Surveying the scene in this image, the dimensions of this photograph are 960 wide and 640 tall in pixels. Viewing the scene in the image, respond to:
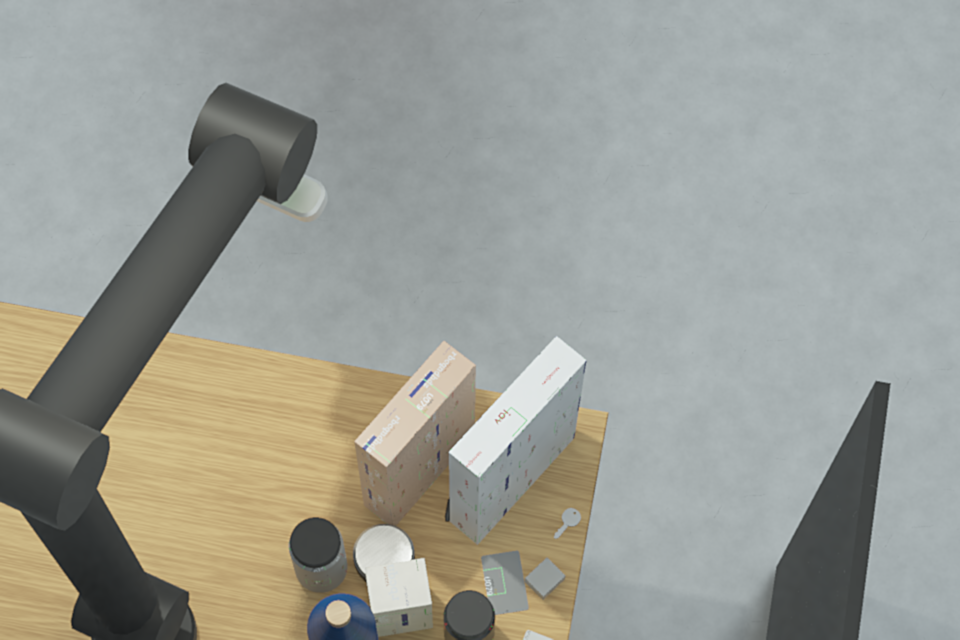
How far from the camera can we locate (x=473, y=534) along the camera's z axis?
2.925 meters

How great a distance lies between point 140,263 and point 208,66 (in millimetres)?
1732

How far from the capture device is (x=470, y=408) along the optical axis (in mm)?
2885

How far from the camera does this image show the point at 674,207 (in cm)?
387.3

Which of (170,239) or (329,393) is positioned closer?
(170,239)

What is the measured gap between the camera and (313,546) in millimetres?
2811

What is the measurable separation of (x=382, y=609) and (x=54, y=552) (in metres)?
0.564

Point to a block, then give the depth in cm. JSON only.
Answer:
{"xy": [544, 578], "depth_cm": 291.9}

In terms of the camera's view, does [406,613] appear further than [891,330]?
No

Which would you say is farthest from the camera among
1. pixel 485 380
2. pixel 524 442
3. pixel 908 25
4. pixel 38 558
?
pixel 908 25

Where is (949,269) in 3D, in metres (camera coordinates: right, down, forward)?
(0.852, -0.092, 3.832)

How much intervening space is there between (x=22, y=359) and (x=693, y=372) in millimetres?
1256

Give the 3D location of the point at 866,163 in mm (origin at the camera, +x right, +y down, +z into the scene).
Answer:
(716, -290, 3909)

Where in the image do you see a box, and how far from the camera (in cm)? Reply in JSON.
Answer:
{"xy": [416, 434], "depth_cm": 272.0}

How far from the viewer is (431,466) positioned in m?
2.912

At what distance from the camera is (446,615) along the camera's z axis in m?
2.801

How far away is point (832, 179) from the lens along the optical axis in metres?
3.896

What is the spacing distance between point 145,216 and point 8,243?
0.825 ft

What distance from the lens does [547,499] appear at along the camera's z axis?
9.784 ft
